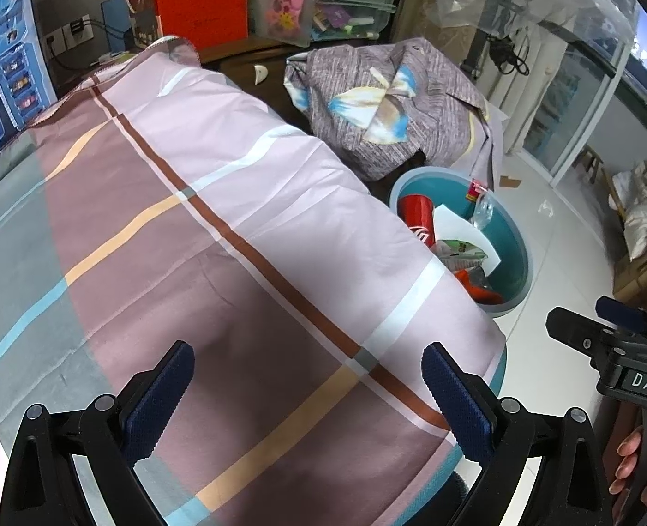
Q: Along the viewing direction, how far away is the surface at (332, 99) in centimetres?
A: 38.8
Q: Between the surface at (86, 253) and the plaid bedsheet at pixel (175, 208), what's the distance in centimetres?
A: 9.5
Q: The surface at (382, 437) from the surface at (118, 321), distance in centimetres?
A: 19.4
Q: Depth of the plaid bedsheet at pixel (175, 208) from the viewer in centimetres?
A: 21.9
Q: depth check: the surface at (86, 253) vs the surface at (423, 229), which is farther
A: surface at (423, 229)
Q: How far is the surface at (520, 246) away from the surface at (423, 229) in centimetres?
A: 17.2
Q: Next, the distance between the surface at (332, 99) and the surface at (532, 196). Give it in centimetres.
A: 129.8
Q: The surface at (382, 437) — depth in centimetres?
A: 14.6
